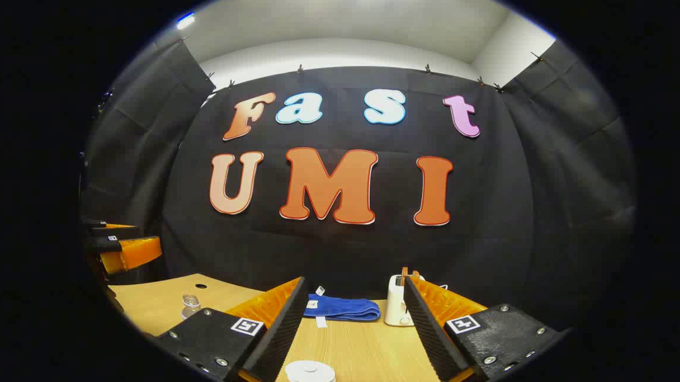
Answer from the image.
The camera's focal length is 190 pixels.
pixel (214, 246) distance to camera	27 in
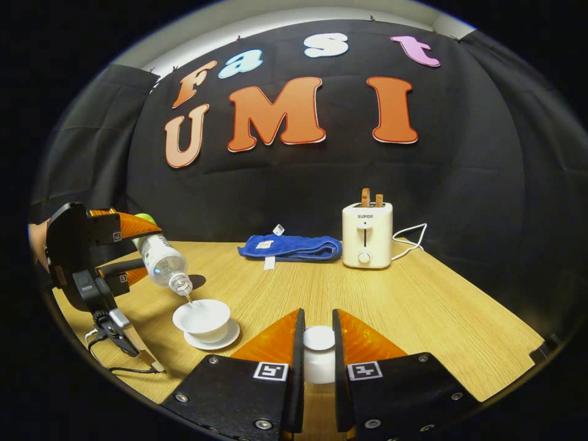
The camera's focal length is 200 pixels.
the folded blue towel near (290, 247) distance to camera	23 in
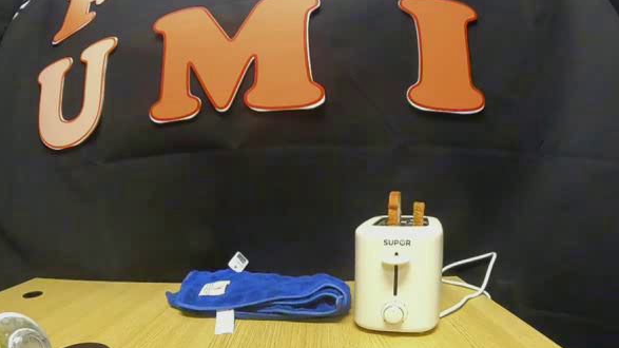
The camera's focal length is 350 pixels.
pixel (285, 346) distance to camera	15 in
